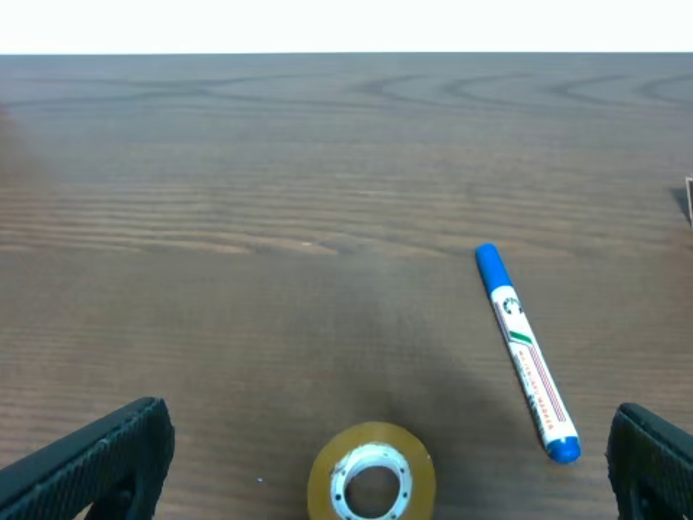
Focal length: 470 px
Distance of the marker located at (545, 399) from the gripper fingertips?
~16.4 cm
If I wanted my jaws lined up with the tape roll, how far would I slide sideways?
left 0.5 cm
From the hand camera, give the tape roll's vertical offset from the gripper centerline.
down 9.9 cm
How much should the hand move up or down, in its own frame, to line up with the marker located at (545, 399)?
down 9.2 cm
